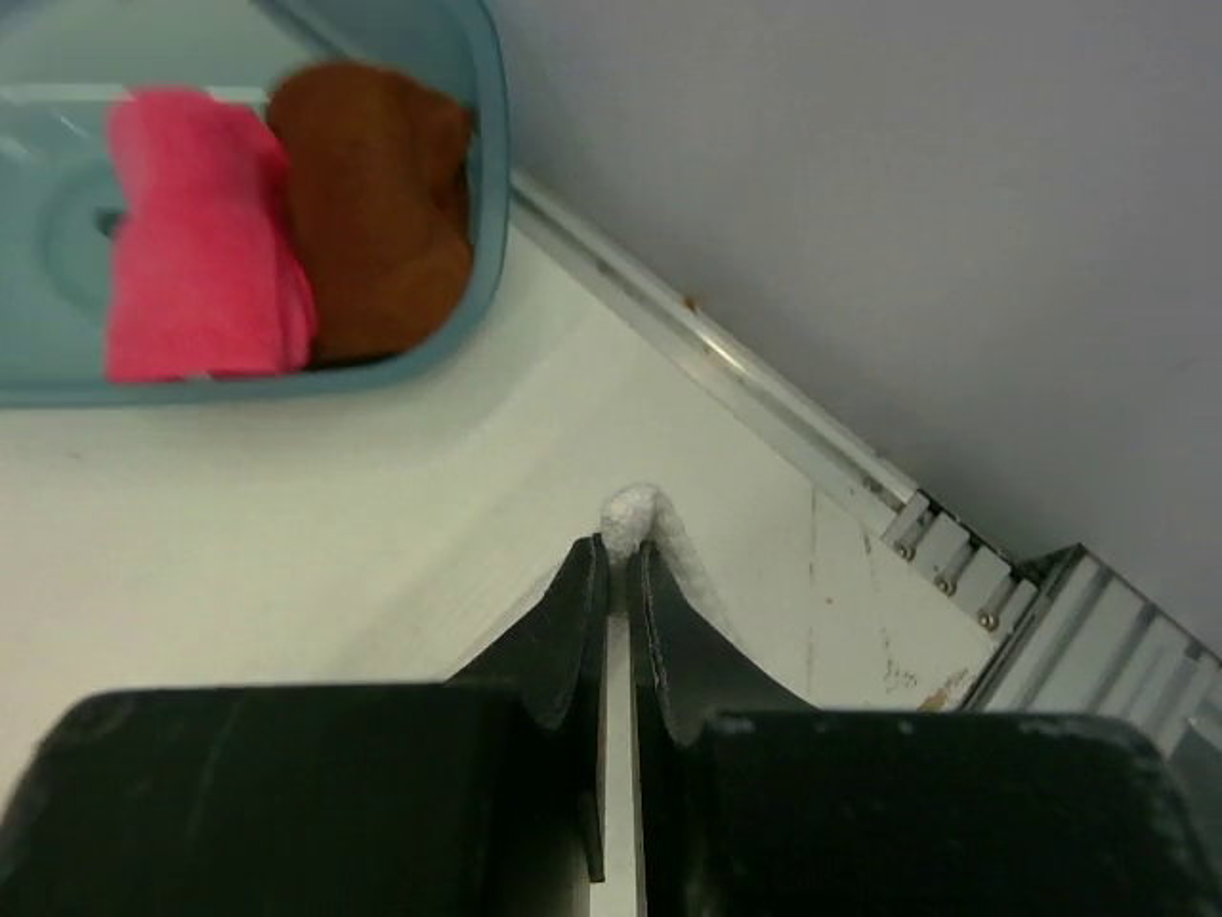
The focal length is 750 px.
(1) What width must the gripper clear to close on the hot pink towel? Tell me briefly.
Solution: Looks like 73 mm.
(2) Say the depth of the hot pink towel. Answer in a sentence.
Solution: The depth is 335 mm.
